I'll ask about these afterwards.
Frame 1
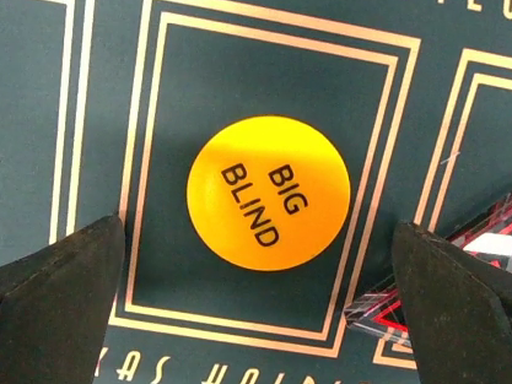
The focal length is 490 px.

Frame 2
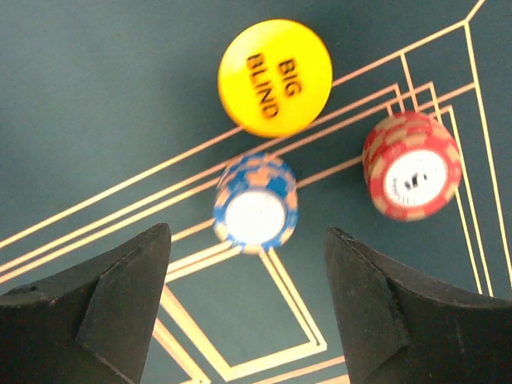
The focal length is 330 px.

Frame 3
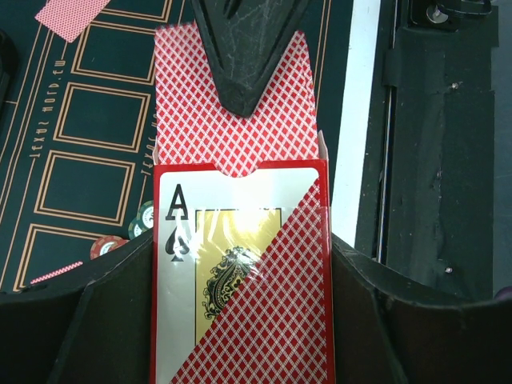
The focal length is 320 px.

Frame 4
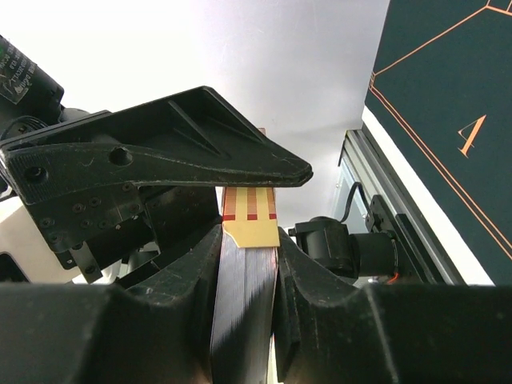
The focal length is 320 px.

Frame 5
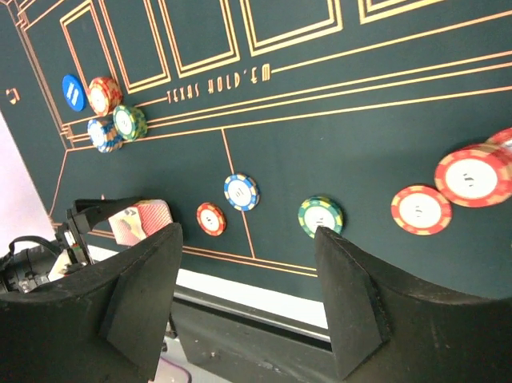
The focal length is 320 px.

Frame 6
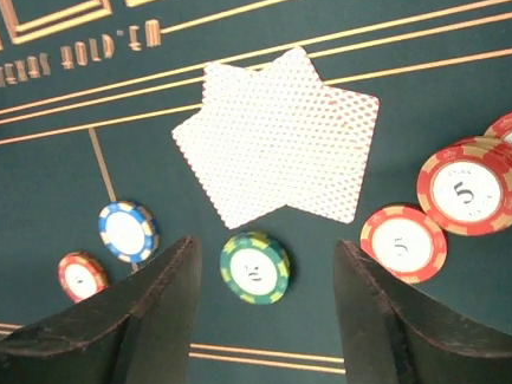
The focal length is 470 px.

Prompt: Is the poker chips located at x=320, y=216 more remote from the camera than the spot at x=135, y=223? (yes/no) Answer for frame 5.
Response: no

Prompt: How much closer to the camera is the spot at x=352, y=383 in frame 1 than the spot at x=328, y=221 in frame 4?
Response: 26.2 cm

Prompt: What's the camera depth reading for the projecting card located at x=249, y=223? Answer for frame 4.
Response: approximately 12.1 cm

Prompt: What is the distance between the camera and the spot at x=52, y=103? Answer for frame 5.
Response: approximately 48.5 cm

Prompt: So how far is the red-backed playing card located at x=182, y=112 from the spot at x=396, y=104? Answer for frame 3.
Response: approximately 37.0 cm

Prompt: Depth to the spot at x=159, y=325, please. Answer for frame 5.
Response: approximately 11.2 cm

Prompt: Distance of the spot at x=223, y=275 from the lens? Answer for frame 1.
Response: approximately 15.8 cm

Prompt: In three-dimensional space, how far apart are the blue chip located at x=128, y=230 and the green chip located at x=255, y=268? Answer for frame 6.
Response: approximately 8.7 cm

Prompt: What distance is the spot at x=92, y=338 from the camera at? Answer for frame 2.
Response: approximately 7.7 cm

